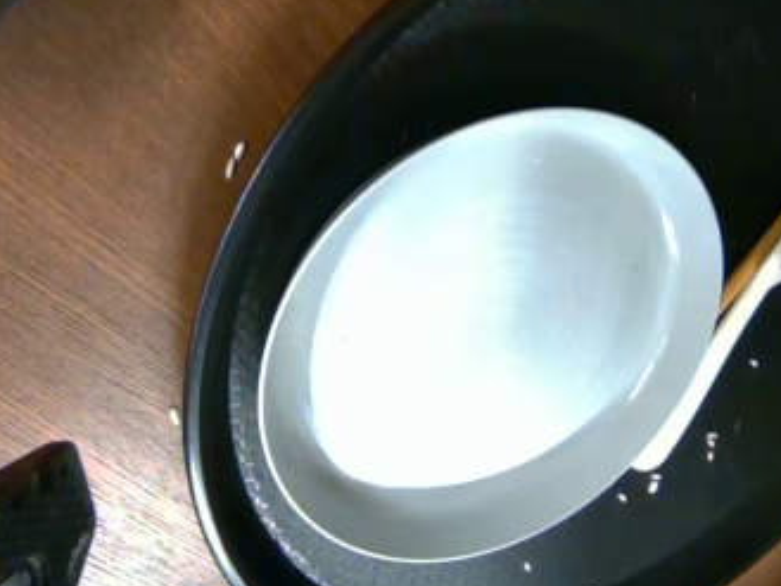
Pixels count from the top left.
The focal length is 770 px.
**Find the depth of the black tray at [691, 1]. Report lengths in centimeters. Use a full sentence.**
The black tray at [691, 1] appears at a camera distance of 27.6 cm.

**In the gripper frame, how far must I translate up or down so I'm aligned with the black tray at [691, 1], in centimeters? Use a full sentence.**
Looking through the wrist camera, the vertical separation between the gripper's forward line and the black tray at [691, 1] is 1.7 cm up.

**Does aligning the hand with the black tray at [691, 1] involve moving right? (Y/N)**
Y

